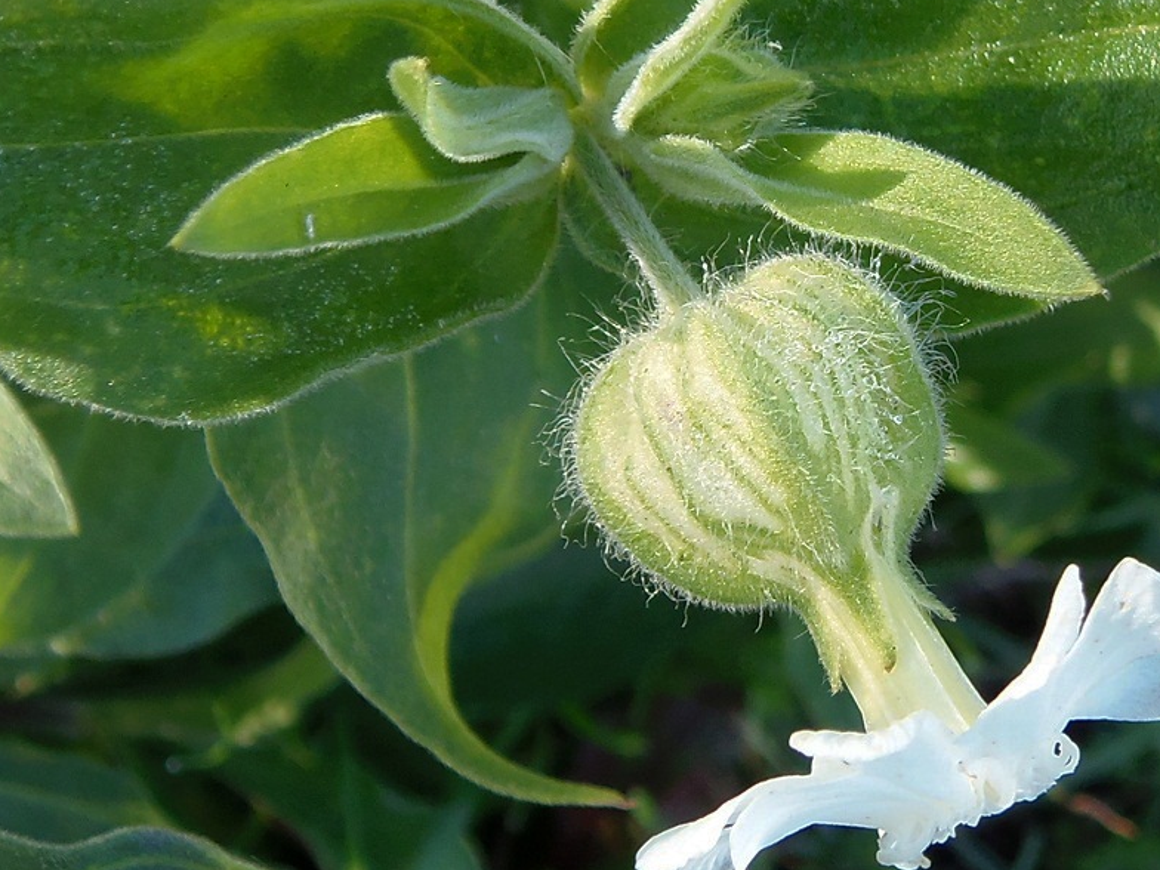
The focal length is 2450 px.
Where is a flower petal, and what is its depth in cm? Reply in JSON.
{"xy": [830, 795], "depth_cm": 9.6}
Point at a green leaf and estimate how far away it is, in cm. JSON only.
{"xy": [1088, 18], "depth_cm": 12.1}
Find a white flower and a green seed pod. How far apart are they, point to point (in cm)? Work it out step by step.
White flower: pixel (974, 758), depth ≈ 9.8 cm
Green seed pod: pixel (770, 450), depth ≈ 10.5 cm
Gap in the image plane ≈ 1.5 cm
Depth gap = 10.5 - 9.8 = 0.7 cm
Straight-line distance = √(gap in the image plane² + depth gap²) = √(1.5² + 0.7²) = 1.7 cm
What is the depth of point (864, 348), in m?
0.108
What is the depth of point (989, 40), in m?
0.123
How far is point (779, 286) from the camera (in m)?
0.110
